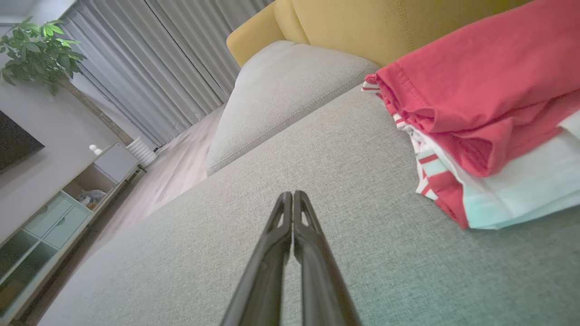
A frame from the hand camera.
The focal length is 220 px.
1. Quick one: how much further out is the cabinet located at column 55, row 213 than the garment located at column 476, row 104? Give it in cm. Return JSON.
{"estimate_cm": 157.8}
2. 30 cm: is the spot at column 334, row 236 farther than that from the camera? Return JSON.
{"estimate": false}
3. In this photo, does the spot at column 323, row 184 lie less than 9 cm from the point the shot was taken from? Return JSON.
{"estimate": false}
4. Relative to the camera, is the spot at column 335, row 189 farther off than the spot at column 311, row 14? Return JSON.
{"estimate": false}
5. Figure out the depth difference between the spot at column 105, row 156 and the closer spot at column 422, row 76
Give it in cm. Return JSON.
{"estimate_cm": 220.1}
